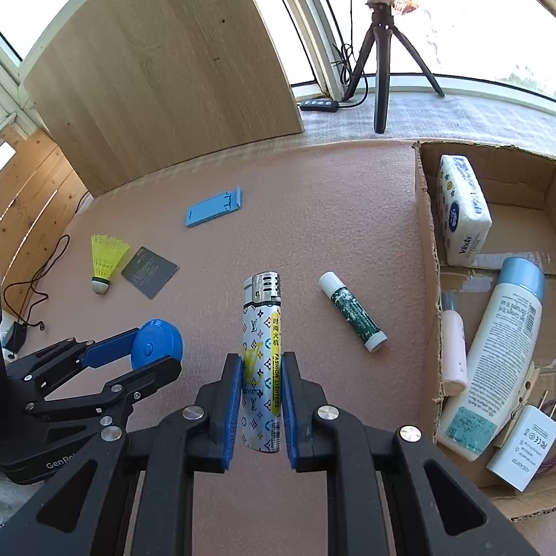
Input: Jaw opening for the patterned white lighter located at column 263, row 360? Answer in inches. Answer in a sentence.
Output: The patterned white lighter located at column 263, row 360 has a width of 0.6 inches.
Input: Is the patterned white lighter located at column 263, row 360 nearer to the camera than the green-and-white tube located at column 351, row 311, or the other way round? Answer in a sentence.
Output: Of the green-and-white tube located at column 351, row 311 and the patterned white lighter located at column 263, row 360, the one in front from the camera's view is the patterned white lighter.
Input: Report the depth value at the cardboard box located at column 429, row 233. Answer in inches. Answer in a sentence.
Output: From the viewpoint of this photo, the cardboard box located at column 429, row 233 is 5.6 inches away.
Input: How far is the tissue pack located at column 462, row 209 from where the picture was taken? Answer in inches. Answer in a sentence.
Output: Relative to the camera, the tissue pack located at column 462, row 209 sits at a depth of 5.2 inches.
